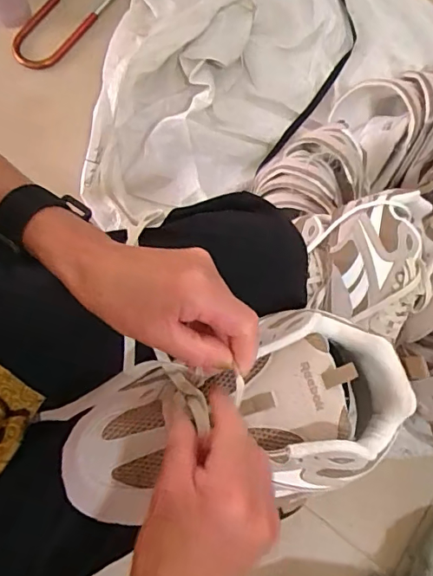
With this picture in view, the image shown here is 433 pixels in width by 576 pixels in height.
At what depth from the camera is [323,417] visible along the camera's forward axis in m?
0.340

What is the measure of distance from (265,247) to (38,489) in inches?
11.68

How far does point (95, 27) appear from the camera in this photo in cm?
93.4

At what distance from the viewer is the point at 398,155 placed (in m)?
0.743

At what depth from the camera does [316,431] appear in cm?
33.8

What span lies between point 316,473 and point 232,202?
0.760 ft

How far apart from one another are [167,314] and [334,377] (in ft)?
0.469

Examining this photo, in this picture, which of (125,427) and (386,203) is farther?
(386,203)

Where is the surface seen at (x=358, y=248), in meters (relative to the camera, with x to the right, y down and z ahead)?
(0.169, -0.048, 0.564)

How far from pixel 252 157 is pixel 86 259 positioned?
608mm

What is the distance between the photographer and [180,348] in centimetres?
28.0

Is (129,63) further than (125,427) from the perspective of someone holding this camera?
Yes

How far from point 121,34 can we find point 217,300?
783mm

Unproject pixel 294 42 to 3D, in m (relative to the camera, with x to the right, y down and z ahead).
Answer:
(0.151, -0.474, 0.896)

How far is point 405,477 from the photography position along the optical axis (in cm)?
73.9

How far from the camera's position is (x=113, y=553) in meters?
0.427

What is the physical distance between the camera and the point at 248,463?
26.0 centimetres

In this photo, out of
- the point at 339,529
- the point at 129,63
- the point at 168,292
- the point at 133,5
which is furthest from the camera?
the point at 133,5

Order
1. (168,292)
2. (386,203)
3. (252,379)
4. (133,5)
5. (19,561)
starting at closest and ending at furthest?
1. (168,292)
2. (252,379)
3. (19,561)
4. (386,203)
5. (133,5)

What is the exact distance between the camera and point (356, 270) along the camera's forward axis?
567mm

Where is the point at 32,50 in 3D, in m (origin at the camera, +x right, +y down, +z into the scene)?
(-0.353, -0.459, 0.917)

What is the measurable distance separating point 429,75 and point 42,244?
698 mm
